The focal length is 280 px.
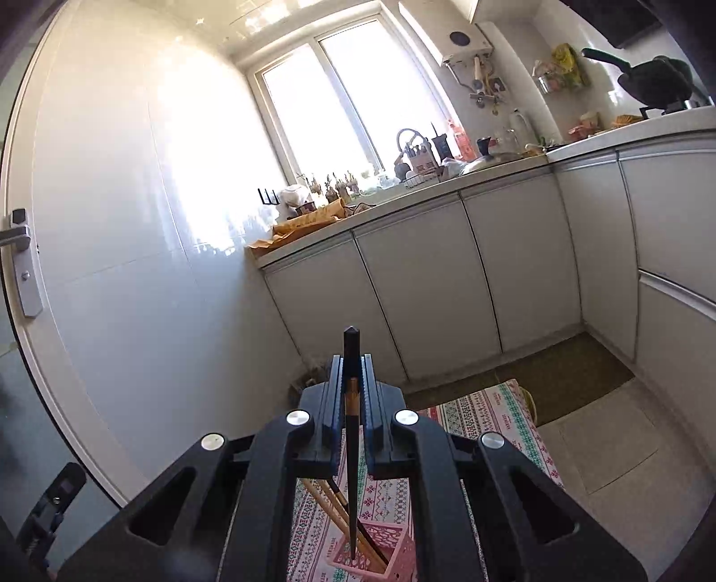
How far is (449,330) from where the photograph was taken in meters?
1.00

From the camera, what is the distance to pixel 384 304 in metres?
1.01

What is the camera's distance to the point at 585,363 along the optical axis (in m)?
0.76

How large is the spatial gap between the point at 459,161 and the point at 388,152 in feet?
1.49

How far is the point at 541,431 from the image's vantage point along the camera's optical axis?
0.64 meters

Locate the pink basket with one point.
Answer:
[389,553]

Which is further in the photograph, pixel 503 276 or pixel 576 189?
pixel 503 276

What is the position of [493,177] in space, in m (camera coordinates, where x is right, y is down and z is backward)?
(0.485, -0.410, -0.802)

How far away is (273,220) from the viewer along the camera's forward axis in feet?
4.30

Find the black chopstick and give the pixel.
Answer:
[351, 430]

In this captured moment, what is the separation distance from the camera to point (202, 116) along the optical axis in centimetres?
90.7

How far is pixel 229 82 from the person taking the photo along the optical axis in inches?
47.05

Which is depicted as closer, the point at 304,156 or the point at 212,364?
the point at 212,364

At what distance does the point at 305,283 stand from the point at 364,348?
34.6cm

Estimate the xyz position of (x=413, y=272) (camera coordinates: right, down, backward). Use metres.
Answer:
(0.212, -0.083, -0.960)

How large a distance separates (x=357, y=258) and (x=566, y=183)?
32.67 inches

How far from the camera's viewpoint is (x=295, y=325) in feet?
3.65

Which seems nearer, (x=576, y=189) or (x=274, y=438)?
(x=274, y=438)

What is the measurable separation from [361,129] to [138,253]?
1414 millimetres
